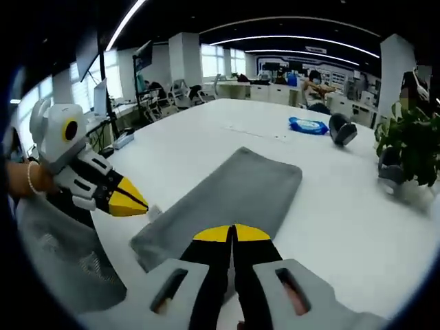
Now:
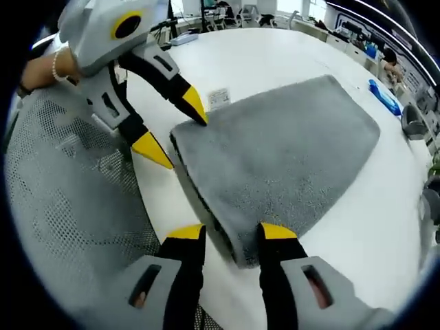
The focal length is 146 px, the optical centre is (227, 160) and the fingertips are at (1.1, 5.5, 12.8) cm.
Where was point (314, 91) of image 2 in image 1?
[232, 169]
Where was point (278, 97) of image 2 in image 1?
[202, 191]
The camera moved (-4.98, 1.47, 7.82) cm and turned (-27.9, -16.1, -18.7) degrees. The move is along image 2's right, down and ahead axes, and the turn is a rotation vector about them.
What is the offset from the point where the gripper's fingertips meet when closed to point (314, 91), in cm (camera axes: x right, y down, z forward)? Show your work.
Match in image 1: (232, 169)
Lens distortion: too large to triangulate
Depth ≈ 21.3 cm
Right of the camera ≈ 16.1 cm
Down from the camera ≈ -12.9 cm
From the fingertips = (right, down, depth) - fingertips = (16.1, -12.9, 21.3) - (1.1, 5.5, 12.8) = (15.0, -18.4, 8.5) cm
Between the fingers? no
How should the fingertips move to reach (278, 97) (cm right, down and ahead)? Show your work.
Match in image 1: (202, 191)
Lens distortion: too large to triangulate
Depth ≈ 20.0 cm
Right of the camera ≈ 7.8 cm
Down from the camera ≈ -9.7 cm
From the fingertips = (right, down, depth) - fingertips = (7.8, -9.7, 20.0) - (1.1, 5.5, 12.8) = (6.7, -15.2, 7.2) cm
Between the fingers? no
